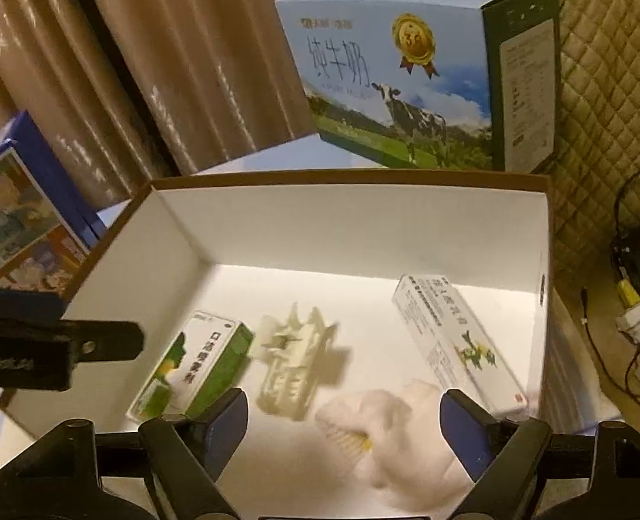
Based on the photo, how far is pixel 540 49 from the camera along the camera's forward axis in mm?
315

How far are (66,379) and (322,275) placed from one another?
0.285m

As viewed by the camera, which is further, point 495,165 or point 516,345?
point 495,165

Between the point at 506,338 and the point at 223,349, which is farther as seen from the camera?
the point at 223,349

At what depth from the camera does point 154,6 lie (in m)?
1.175

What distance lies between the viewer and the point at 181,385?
323 mm

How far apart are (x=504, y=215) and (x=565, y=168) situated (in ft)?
1.155

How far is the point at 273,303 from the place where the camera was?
398mm

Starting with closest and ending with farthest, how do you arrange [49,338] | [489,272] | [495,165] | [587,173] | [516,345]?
[49,338] → [516,345] → [489,272] → [495,165] → [587,173]

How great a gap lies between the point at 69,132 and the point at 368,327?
1.537 meters

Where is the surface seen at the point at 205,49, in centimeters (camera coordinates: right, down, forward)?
(-37.2, -68.2, 127.3)

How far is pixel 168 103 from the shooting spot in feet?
4.564

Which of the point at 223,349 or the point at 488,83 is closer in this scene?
the point at 488,83

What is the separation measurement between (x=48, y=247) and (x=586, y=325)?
751 millimetres

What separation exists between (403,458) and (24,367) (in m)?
0.196

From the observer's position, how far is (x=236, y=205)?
372mm

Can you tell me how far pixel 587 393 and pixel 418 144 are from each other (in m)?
0.278

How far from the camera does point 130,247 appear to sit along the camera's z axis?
376 millimetres

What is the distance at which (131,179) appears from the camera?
155.6cm

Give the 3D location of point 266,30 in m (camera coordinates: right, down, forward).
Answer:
(-0.179, -0.742, 1.274)

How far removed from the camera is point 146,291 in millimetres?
396

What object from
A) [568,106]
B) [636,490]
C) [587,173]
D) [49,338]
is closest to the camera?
[636,490]

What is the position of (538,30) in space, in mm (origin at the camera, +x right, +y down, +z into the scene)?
(179, -198, 301)
